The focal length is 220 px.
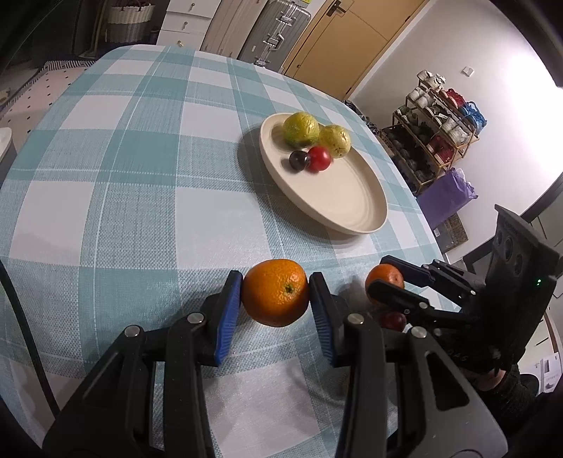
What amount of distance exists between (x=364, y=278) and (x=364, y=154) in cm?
29.2

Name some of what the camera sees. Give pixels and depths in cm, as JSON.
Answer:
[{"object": "round table", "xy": [123, 175], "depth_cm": 14.9}, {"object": "large orange", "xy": [276, 294], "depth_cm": 10.8}, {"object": "smaller mandarin", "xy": [386, 276], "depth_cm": 17.1}, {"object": "shelf rack", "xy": [436, 134], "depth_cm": 125.2}]

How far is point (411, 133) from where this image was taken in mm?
1428

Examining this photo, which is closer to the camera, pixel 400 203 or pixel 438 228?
pixel 400 203

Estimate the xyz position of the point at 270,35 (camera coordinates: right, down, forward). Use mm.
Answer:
(-40, -1327, 1129)

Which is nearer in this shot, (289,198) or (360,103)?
(289,198)

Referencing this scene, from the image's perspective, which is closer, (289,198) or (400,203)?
(289,198)

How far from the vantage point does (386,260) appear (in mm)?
194

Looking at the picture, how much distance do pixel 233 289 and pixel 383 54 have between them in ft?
9.27

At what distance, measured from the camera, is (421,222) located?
39.5 cm

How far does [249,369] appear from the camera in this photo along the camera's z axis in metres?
0.12

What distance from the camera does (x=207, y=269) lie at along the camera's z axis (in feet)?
0.48

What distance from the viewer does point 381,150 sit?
504 mm

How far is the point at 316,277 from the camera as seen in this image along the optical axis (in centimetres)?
11.5

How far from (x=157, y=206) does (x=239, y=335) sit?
11.4cm

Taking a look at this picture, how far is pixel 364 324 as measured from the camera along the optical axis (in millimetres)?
73

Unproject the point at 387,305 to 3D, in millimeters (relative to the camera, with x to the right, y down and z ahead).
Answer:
(94, 71, 154)

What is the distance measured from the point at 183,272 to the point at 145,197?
6.9 cm
